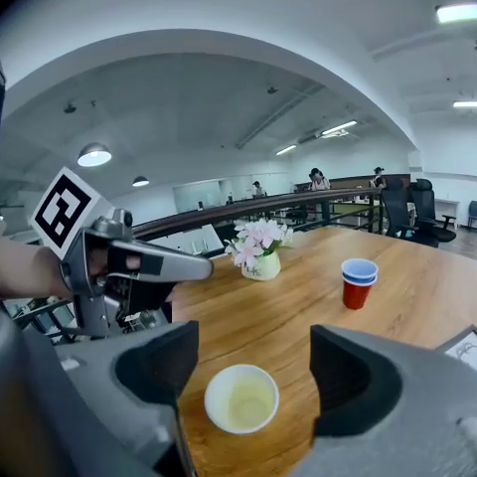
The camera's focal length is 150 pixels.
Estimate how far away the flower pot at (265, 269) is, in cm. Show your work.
Actual size: about 12.4 cm
Edges: (242, 275), (279, 263)
Apparent size = sqrt((279 - 242)^2 + (275 - 263)^2) = 39 px
Depth = focal length * actual size / apparent size = 150 * 12.4 / 39 = 47.7 cm
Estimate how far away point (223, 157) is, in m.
5.241
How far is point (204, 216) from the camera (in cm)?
71.5
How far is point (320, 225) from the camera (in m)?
1.135
